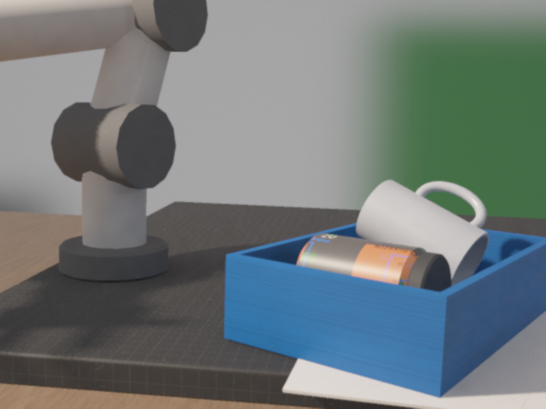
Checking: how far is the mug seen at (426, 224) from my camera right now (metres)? 0.650
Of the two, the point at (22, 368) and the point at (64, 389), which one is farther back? point at (64, 389)
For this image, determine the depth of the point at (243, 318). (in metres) 0.600
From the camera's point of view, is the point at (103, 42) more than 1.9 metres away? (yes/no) no
